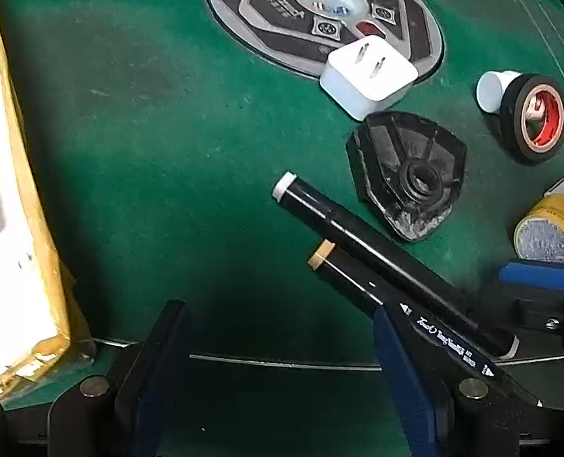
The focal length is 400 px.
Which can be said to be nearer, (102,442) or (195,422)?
(102,442)

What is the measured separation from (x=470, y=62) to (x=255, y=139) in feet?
0.673

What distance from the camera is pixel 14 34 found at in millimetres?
202

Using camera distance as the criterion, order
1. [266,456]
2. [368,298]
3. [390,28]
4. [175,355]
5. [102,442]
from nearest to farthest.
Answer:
[102,442] < [175,355] < [266,456] < [368,298] < [390,28]

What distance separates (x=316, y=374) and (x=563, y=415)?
0.110m

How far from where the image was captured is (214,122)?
20.3 cm

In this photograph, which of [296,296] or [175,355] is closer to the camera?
[175,355]

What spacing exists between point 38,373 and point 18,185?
0.214 feet

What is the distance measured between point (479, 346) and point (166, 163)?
17.8 centimetres

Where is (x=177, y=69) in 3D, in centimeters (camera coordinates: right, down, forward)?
(-6.1, -9.2, 21.3)

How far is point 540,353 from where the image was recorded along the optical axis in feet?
0.616

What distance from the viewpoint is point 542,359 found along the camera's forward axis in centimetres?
18.6

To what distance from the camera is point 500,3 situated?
0.354 m

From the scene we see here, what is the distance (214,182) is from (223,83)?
0.066 m

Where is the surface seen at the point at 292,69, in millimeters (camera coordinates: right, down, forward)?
(6, -98, 233)

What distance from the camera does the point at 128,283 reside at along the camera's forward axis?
0.528 feet

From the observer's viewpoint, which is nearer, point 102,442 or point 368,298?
point 102,442

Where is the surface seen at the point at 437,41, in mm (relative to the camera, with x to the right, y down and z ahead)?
(125, -149, 279)

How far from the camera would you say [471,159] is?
23.3cm

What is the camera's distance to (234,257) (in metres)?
0.176

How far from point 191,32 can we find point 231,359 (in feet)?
0.643

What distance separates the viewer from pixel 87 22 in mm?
217

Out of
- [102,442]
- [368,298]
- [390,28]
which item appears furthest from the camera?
[390,28]
